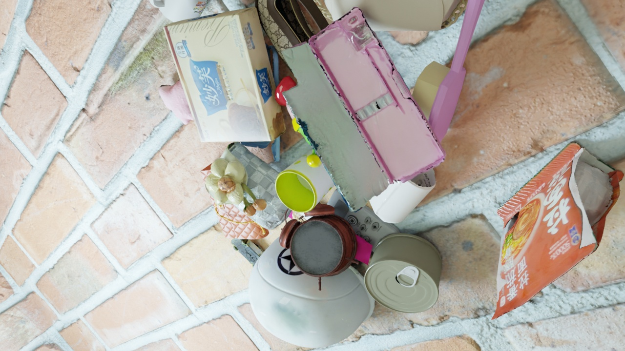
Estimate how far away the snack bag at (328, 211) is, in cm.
88.3
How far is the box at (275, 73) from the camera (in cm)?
81.1
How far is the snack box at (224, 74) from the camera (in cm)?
74.2
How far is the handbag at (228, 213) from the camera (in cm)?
97.4
